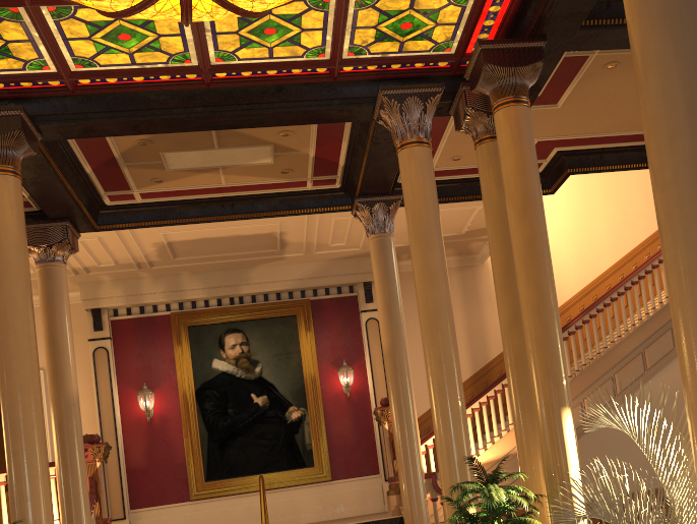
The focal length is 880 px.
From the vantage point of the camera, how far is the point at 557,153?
1236 cm

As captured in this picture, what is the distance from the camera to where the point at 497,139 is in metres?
8.64

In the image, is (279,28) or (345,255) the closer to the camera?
(279,28)

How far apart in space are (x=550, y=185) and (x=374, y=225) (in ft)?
9.19

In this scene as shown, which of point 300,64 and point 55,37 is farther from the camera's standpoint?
point 300,64

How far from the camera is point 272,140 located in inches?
434

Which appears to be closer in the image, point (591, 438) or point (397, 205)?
point (397, 205)

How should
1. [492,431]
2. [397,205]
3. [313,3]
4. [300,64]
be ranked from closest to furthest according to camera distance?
[313,3]
[300,64]
[397,205]
[492,431]

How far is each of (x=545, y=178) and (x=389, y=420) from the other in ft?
13.8

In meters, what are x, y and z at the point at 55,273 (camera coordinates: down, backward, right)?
(0.19, -11.90, -3.68)

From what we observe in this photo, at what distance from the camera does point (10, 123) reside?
887cm

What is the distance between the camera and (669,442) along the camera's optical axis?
3.53 m

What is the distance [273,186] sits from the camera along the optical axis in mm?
12500

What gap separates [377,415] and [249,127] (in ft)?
16.4

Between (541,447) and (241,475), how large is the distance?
929 cm

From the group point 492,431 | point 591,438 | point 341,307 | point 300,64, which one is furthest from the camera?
point 341,307

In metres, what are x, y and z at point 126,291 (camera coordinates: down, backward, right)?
(0.58, -16.47, -3.90)

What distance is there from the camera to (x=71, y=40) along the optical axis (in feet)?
27.7

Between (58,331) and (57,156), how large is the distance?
2384 millimetres

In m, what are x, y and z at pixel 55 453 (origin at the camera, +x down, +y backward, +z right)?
(2.41, -11.34, -3.62)

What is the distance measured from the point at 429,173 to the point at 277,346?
8231mm

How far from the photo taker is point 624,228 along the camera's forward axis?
18.2 m

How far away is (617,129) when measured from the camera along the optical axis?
11.8m
